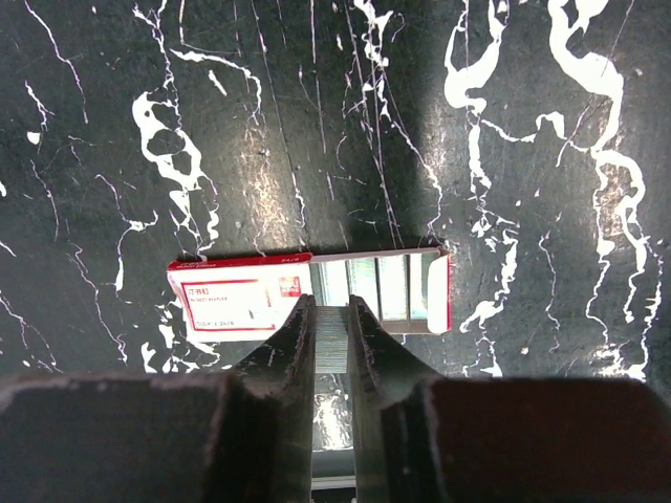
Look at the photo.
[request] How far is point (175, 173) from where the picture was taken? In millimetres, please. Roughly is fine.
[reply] Approx. 183mm
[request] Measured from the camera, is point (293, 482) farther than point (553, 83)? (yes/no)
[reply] No
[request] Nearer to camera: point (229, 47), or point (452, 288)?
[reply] Point (229, 47)
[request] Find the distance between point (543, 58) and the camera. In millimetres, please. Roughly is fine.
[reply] Approx. 151mm
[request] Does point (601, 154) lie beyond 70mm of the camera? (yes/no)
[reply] Yes
